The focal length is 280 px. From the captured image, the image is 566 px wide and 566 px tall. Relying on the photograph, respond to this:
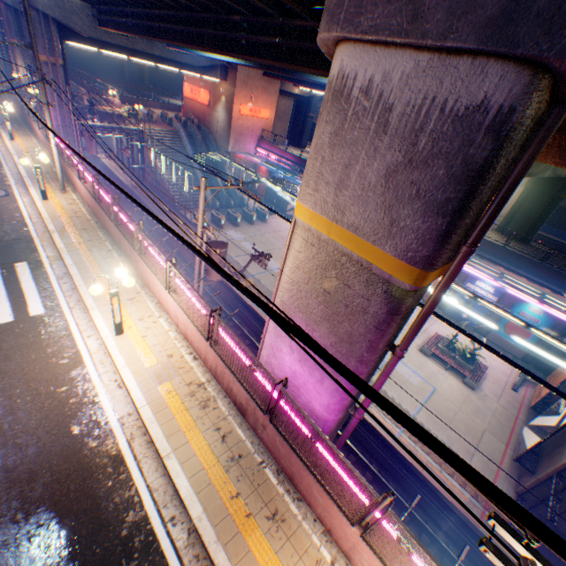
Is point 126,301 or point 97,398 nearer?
point 97,398

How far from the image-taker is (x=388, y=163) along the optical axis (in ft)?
15.3

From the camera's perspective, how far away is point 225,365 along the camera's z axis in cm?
732

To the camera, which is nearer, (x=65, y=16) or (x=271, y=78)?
(x=65, y=16)

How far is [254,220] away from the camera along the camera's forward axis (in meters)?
31.6

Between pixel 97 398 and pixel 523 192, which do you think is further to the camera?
pixel 523 192

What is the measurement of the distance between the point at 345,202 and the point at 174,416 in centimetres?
635

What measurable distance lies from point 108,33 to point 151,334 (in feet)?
92.1

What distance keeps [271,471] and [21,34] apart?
4622 centimetres

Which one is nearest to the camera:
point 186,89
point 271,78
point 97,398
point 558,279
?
point 97,398

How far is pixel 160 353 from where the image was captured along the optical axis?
8.32m

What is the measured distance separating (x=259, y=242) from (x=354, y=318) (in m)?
23.7

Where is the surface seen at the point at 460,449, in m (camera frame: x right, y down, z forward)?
(9.24, 8.68, 14.74)

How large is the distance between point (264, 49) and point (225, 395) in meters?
12.8

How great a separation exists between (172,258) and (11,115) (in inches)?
740

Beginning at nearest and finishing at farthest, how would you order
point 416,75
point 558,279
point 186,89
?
1. point 416,75
2. point 558,279
3. point 186,89

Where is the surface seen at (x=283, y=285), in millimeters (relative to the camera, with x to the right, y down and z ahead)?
(12, 58, 7449)

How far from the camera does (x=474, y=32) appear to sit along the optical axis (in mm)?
3449

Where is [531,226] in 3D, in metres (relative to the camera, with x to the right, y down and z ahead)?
(23.57, -5.34, 26.89)

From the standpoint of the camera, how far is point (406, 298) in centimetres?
523

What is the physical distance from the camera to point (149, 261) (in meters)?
10.2

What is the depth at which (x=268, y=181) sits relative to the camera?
22.7 m

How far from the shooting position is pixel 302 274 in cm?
680
